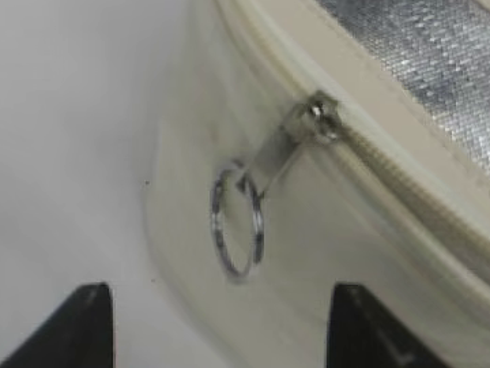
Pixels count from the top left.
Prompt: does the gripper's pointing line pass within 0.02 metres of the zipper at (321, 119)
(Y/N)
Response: N.

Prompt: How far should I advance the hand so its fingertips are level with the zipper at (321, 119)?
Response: 0.034 metres more.

